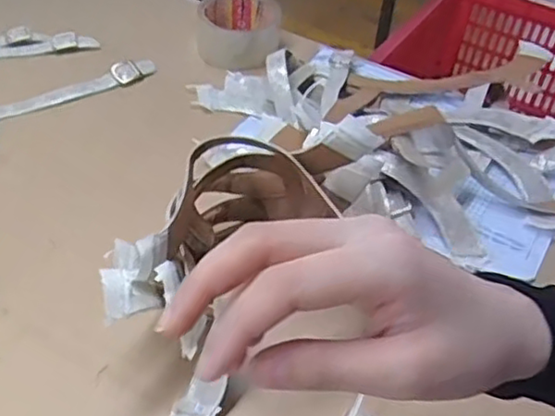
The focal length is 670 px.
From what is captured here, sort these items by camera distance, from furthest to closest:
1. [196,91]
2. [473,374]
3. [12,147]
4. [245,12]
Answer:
[245,12], [196,91], [12,147], [473,374]

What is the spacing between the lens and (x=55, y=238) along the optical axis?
53.9 cm

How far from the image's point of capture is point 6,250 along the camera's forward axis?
522 millimetres

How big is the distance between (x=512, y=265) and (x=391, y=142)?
0.14 meters

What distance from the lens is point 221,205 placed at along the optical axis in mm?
523

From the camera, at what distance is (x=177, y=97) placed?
68.7cm

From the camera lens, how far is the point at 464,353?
0.816ft

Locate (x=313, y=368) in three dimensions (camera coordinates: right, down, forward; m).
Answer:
(0.013, 0.057, 0.240)

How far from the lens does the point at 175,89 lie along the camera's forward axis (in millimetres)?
700

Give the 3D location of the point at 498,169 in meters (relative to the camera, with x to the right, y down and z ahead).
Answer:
(0.202, -0.035, 0.613)

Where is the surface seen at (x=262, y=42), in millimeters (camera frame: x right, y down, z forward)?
(-16, -174, 698)

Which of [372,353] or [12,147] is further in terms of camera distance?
[12,147]

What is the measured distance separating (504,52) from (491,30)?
52mm

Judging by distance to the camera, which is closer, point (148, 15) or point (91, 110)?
point (91, 110)

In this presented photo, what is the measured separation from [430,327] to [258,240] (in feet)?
0.23

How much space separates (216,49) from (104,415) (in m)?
0.42

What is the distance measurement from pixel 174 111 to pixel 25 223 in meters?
0.20

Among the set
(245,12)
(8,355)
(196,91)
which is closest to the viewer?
(8,355)

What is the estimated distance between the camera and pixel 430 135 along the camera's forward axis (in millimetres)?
618

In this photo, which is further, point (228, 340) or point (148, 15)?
point (148, 15)

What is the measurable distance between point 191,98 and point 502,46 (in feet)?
2.15

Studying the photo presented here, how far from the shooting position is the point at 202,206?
0.54m

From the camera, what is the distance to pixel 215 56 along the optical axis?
722 mm
